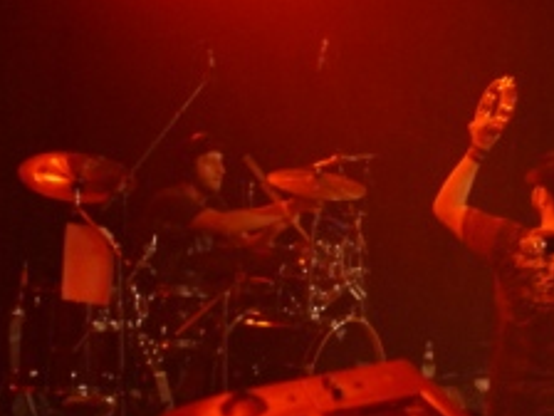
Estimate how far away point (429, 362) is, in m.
6.822
